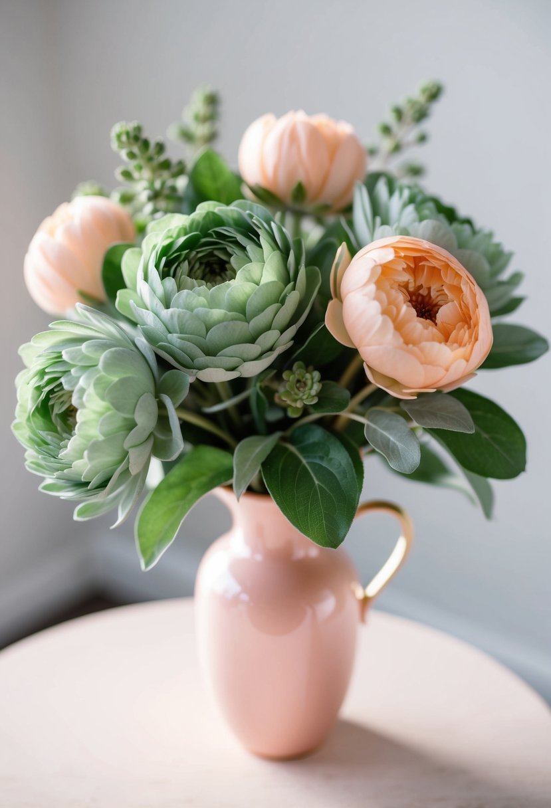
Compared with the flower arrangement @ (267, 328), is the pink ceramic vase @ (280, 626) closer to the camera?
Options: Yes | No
No
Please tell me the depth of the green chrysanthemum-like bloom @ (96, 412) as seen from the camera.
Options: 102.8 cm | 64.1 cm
64.1 cm
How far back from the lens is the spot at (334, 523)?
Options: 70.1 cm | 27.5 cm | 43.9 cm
70.1 cm
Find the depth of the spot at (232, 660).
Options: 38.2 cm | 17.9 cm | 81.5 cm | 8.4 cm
81.5 cm
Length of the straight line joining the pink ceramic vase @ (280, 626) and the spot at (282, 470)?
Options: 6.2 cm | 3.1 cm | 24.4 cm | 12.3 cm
12.3 cm
